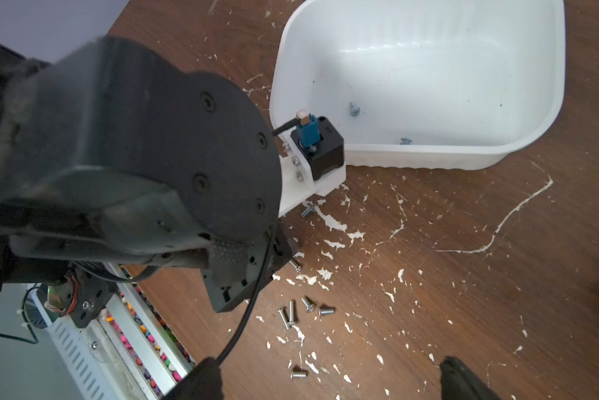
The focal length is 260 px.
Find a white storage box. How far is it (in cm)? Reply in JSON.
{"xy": [448, 71], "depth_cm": 28.1}
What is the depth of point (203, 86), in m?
0.083
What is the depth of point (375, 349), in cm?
25.7
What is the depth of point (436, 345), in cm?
24.4
